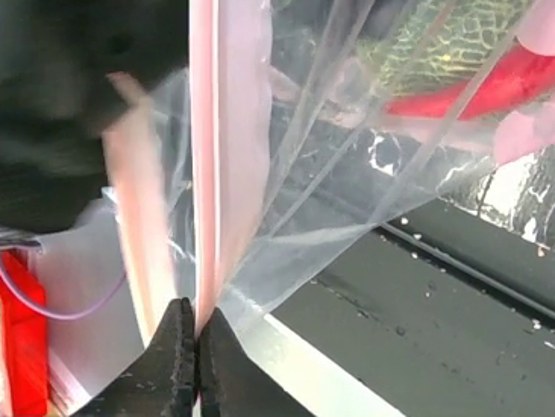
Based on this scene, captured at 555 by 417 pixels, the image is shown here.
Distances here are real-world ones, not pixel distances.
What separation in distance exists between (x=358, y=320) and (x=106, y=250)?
38.1 cm

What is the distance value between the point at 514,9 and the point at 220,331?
27.7cm

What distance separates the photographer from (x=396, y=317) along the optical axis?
0.436 m

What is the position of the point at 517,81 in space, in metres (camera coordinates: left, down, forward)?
(-0.128, -0.068, 0.339)

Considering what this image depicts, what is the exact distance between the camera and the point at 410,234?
425 millimetres

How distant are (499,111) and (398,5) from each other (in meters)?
0.083

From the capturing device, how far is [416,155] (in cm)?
38.7

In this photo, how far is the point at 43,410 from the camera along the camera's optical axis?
951 mm

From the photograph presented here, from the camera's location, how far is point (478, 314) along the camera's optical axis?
394 mm

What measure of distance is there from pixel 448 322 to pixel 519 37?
18.4 cm

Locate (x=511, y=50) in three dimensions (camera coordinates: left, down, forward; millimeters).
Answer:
(-122, -83, 333)

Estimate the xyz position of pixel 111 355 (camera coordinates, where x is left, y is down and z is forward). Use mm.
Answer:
(223, 197, 769)

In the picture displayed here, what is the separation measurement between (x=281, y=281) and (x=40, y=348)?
59.1 cm

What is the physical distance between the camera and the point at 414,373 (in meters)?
0.433

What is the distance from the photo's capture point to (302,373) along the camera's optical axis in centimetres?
51.3

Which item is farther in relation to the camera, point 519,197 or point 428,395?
point 428,395

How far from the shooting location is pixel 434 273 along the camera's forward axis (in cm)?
41.2

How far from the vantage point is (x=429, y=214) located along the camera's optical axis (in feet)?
1.350

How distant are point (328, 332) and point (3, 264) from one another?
2.012 feet
